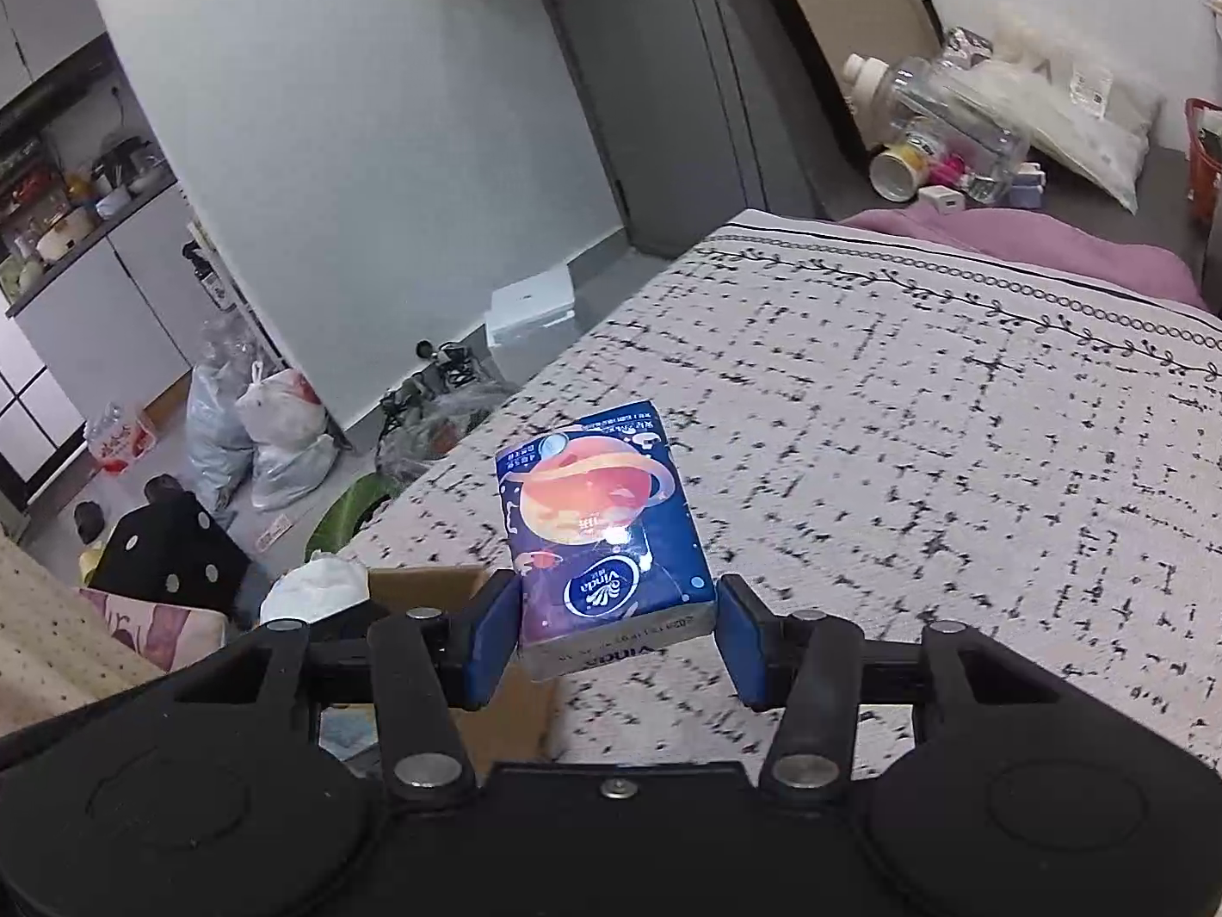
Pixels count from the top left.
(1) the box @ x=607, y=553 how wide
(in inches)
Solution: approximately 1.6 in
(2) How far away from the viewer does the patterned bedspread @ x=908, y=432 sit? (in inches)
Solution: approximately 14.6 in
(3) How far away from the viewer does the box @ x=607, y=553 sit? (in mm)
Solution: approximately 139 mm
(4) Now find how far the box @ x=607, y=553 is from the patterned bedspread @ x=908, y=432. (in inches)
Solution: approximately 11.6 in
